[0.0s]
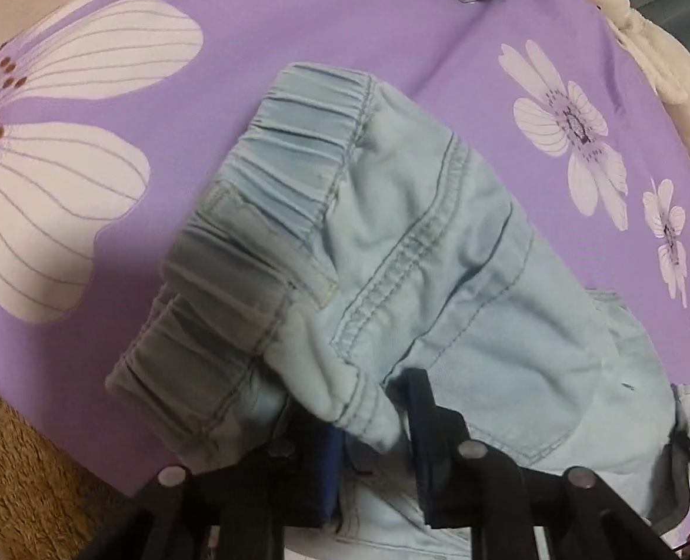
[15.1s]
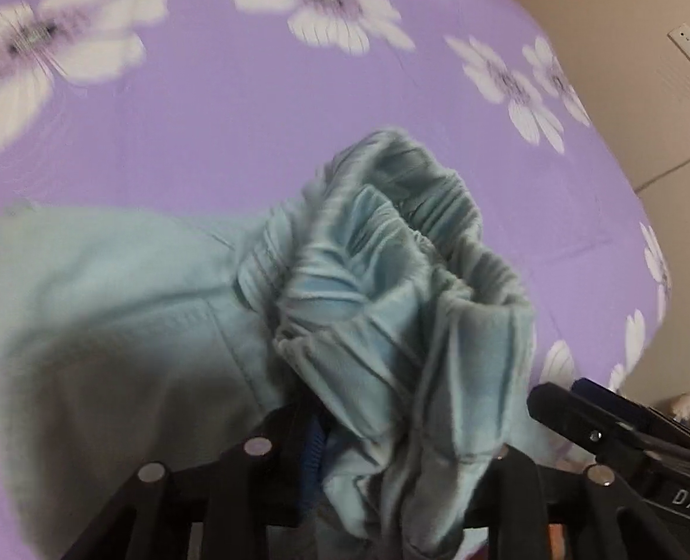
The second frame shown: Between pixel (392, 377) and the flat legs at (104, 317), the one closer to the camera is pixel (392, 377).
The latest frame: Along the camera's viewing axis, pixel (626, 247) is 41 centimeters out.
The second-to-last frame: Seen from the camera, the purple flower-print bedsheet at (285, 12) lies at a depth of 16 centimeters.
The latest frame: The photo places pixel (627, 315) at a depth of 33 centimeters.
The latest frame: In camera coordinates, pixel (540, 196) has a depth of 33 centimeters.
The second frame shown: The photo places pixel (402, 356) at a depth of 9 centimeters.
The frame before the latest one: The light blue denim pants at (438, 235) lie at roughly 12 centimeters from the camera.
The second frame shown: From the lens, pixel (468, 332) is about 7 centimeters away.
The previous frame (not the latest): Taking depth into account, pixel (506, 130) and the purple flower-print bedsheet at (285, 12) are 17 centimeters apart.
